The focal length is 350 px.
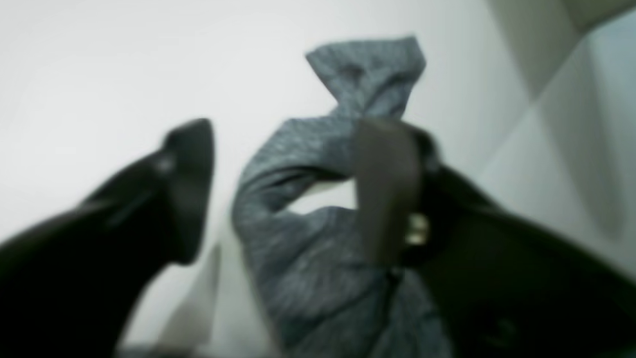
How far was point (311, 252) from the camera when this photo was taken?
209 millimetres

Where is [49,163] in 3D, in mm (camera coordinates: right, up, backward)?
(-129, 7, -157)

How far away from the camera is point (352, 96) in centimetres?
24.5

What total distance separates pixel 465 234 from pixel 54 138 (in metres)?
0.183

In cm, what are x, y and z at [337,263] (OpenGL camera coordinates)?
(1.1, -4.9, -21.0)

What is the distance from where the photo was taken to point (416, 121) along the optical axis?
10.64 inches

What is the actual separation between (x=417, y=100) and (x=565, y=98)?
19.9 centimetres

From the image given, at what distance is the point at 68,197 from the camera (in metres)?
0.158

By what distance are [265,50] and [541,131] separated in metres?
0.271

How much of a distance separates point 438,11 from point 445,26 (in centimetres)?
1.6

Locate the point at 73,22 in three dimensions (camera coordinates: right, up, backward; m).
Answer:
(-0.132, 0.085, -0.174)

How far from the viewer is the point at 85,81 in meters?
0.171

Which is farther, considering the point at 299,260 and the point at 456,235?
the point at 299,260

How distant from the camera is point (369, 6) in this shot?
0.903ft

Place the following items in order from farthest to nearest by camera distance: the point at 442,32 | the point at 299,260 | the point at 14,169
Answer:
the point at 442,32
the point at 299,260
the point at 14,169

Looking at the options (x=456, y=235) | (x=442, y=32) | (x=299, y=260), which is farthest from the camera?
(x=442, y=32)

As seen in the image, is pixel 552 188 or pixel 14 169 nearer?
pixel 14 169

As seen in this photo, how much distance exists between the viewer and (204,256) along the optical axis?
0.182 meters

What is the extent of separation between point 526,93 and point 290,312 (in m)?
0.301

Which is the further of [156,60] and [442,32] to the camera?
[442,32]

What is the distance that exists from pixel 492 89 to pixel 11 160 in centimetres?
35.1

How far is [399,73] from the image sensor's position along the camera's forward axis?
267 mm

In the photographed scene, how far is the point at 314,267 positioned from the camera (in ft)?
0.679
